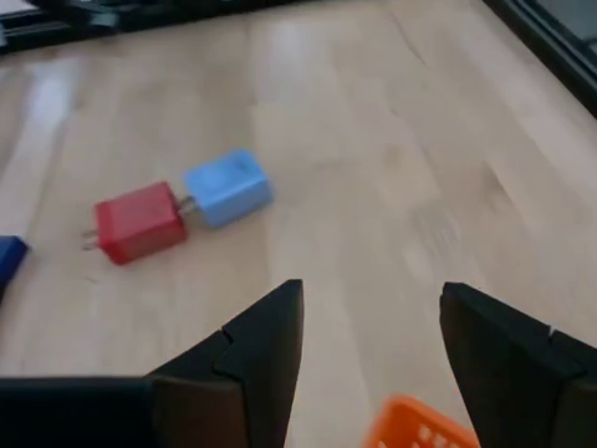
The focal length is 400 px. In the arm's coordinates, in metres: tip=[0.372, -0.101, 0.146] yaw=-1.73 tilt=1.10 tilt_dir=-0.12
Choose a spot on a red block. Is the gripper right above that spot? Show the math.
Red block: pixel (139, 223)
Spot straight below the gripper: (374, 439)
Error right in the picture ~ -0.156 m
Error up in the picture ~ 0.133 m
Picture right, in the arm's axes = (cos(yaw), sin(yaw)) = (cos(-1.73), sin(-1.73)) = (-0.159, -0.987)
Picture up, in the arm's axes = (-sin(yaw), cos(yaw)) = (0.987, -0.159)
Move = error right * picture right + error up * picture up = -0.156 * (-0.159, -0.987) + 0.133 * (0.987, -0.159) = (0.156, 0.133) m
Target = tip + move = (0.372, -0.101) + (0.156, 0.133) = (0.528, 0.032) m
Length of the move = sqrt(0.156**2 + 0.133**2) = 0.205 m
Lined up (within 0.02 m)? 0.205 >= 0.02, so no
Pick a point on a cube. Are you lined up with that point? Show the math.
Cube: pixel (228, 187)
Spot straight below the gripper: (374, 439)
Error right in the picture ~ -0.097 m
Error up in the picture ~ 0.164 m
Picture right, in the arm's axes = (cos(yaw), sin(yaw)) = (cos(-1.73), sin(-1.73)) = (-0.159, -0.987)
Picture up, in the arm's axes = (-sin(yaw), cos(yaw)) = (0.987, -0.159)
Move = error right * picture right + error up * picture up = -0.097 * (-0.159, -0.987) + 0.164 * (0.987, -0.159) = (0.177, 0.070) m
Target = tip + move = (0.372, -0.101) + (0.177, 0.070) = (0.549, -0.031) m
Length of the move = sqrt(0.177**2 + 0.070**2) = 0.190 m
Lined up (within 0.02 m)? 0.190 >= 0.02, so no
